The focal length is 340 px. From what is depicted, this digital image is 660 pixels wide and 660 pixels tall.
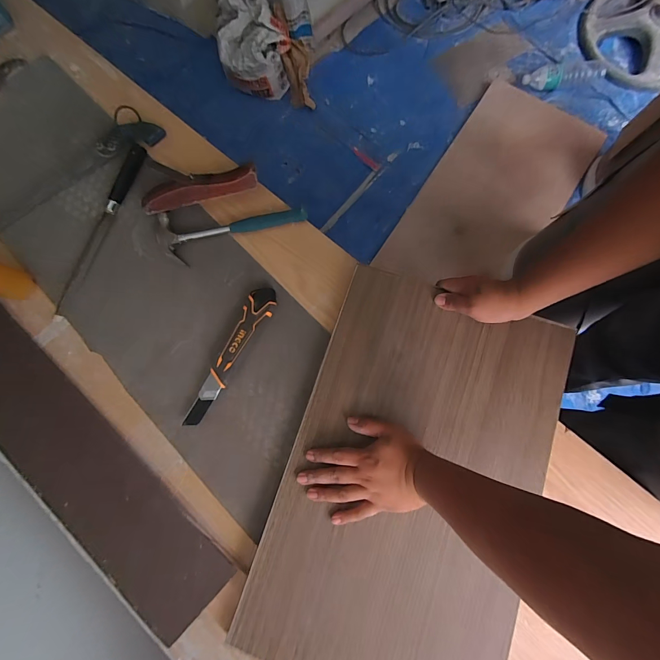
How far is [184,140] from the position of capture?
2.042 feet

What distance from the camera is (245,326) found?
0.532 m

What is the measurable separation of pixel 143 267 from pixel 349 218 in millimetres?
818

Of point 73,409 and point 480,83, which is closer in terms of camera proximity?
point 73,409

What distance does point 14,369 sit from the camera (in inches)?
21.53

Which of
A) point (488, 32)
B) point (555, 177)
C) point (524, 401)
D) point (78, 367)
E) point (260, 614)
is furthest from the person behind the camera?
point (488, 32)

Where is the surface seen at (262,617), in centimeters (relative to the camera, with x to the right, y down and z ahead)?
(-8.6, 36.9, 44.1)

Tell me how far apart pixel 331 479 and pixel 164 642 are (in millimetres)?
322

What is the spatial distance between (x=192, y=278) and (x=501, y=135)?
1231mm

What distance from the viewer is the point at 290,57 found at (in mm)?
1242

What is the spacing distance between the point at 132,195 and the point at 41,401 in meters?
0.369

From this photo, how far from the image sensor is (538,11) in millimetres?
1331

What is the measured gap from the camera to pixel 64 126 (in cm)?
64.6

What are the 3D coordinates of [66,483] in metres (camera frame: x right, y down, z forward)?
(-0.389, 0.226, 0.508)

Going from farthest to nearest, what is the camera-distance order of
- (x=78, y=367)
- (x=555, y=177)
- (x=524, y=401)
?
1. (x=555, y=177)
2. (x=78, y=367)
3. (x=524, y=401)

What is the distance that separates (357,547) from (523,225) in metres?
1.180

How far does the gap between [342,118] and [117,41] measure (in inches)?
39.71

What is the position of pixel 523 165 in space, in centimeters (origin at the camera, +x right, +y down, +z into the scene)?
(69.2, -58.9, 122.8)

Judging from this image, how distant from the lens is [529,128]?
123.1cm

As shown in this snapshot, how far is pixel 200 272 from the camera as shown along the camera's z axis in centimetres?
56.6

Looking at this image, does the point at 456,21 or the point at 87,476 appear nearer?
the point at 87,476

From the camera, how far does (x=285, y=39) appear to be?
1199mm

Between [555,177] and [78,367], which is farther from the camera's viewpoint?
[555,177]
